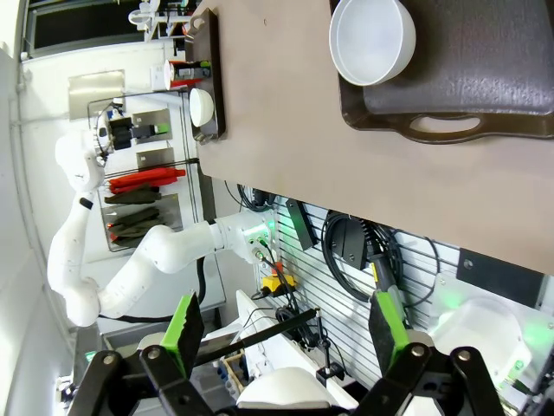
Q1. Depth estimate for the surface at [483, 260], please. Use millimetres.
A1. 391

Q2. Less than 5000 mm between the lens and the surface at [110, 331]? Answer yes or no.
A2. yes

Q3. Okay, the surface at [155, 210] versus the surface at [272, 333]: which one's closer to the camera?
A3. surface at [272, 333]

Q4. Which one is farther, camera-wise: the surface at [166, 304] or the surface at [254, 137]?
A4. surface at [166, 304]

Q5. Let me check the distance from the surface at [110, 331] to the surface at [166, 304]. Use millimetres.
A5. 896

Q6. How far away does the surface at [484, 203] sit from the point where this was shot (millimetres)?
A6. 267

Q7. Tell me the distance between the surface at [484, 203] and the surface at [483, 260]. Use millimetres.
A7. 176

